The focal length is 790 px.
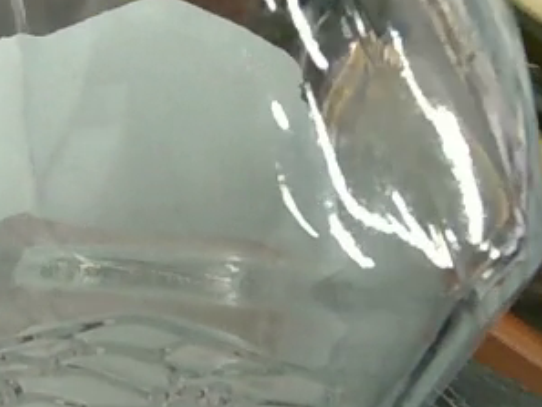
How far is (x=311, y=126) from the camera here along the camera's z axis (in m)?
0.065

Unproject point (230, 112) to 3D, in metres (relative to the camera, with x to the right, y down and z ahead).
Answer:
(-0.003, -0.007, 0.063)

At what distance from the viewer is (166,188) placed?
6.2 cm

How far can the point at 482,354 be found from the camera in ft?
0.925

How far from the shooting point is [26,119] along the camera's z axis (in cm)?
6.2

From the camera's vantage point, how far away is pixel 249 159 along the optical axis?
63 millimetres

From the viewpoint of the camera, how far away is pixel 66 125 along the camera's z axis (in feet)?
0.202

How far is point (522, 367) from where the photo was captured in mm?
279

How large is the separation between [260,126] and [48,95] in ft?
0.057

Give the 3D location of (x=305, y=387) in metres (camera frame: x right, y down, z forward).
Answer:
(0.003, 0.016, 0.070)

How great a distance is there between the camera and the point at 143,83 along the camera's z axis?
0.206ft

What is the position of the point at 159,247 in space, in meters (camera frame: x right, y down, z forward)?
(-0.009, 0.003, 0.062)

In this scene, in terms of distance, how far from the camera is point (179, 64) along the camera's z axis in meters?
0.063
